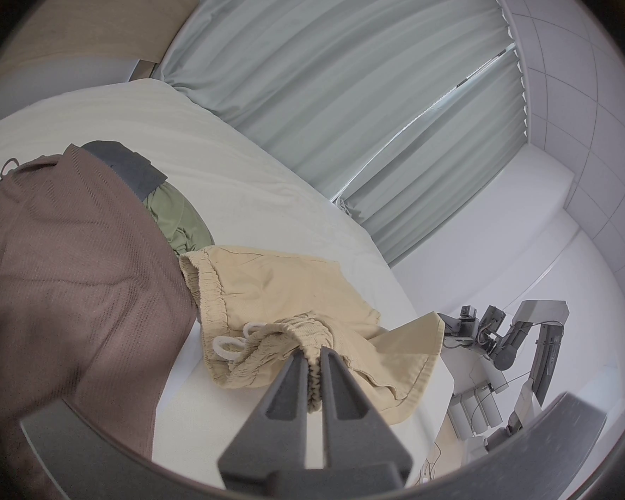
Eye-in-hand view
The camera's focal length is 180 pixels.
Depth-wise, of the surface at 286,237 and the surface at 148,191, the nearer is the surface at 148,191.
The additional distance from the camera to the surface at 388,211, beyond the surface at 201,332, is 1505 mm.
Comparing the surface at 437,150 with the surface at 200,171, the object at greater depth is the surface at 437,150.
